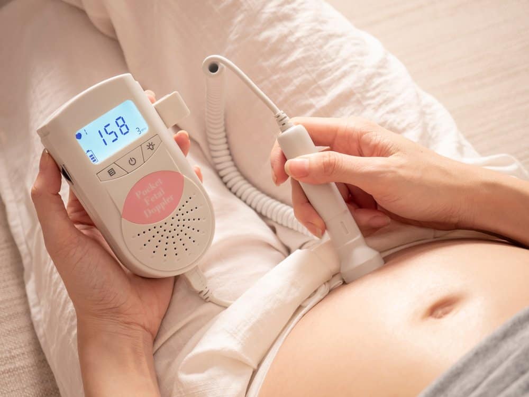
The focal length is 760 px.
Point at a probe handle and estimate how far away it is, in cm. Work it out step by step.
Location: (332, 211)
Edge pixels: (289, 128), (366, 273)
Span in pixels = sqrt((366 - 289)^2 + (273 - 128)^2) = 164 px
True span: about 11.3 cm
Depth = focal length * true span / span in pixels = 760 * 11.3 / 164 = 52.4 cm
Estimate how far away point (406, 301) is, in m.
0.481
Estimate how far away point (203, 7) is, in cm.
60.6
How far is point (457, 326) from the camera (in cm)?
46.2
